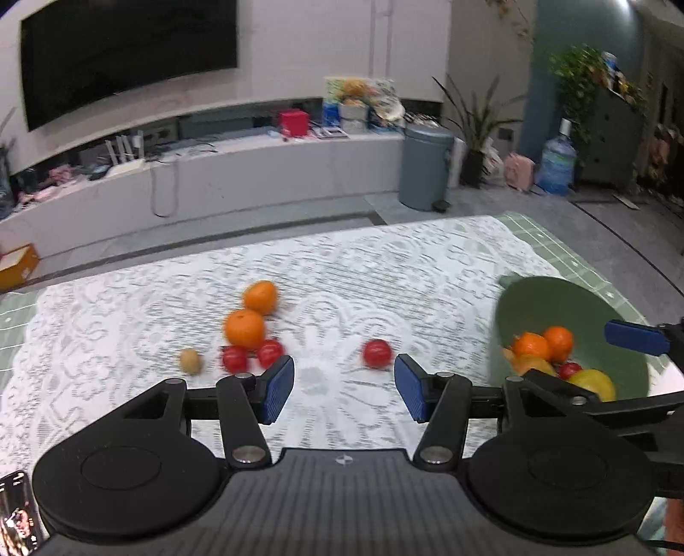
Prompt: If each had a box made to fit it snugly and you swapped their boxes, which would rattle around loosely, the grey bin at <426, 159> or the red fruit at <376, 350>?
A. the red fruit B. the grey bin
Response: A

Prompt: In Hebrew reading order, which of the big yellow-orange fruit at <260, 298> or the red fruit at <376, 350> would be read first?
A. the big yellow-orange fruit B. the red fruit
Response: B

Prompt: If this camera image were flipped horizontally twice, which side of the big yellow-orange fruit at <260, 298> would the red fruit at <376, 350> be on: left or right?
A. left B. right
Response: B

Prompt: In a largest-first ranking, would it be wrong to place the red fruit at <376, 350> ahead of the grey bin at <426, 159>?
A. yes B. no
Response: A

